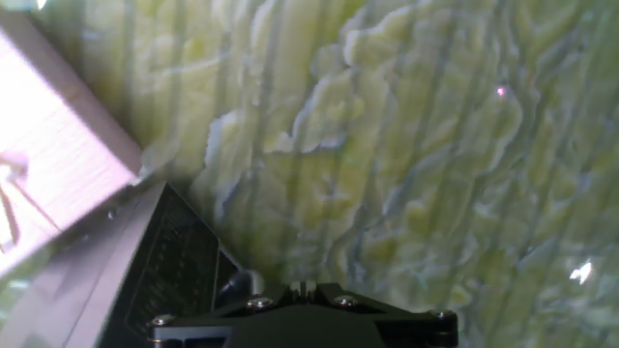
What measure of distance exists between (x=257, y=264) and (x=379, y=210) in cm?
14.3

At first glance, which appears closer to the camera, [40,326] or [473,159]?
[40,326]

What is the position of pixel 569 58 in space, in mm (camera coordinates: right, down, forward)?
(252, -110, 432)

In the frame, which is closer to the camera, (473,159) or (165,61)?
(165,61)

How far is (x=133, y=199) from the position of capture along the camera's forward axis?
395mm

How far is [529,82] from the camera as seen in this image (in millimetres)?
435

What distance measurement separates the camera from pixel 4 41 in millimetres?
291

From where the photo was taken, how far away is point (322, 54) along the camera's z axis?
1.305ft

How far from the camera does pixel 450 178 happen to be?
463 millimetres

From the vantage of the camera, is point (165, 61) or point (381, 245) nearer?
point (165, 61)

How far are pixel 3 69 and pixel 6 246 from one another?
0.441ft

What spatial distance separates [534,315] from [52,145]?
559mm

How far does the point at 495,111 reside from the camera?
0.44 meters

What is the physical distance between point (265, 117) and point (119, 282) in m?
0.21

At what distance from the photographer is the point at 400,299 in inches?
20.21

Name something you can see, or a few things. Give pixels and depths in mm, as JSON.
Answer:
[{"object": "microwave door", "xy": [160, 285], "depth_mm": 282}]

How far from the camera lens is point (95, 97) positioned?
382 millimetres

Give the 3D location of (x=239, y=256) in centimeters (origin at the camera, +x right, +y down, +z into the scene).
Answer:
(-7.7, 9.2, 46.3)
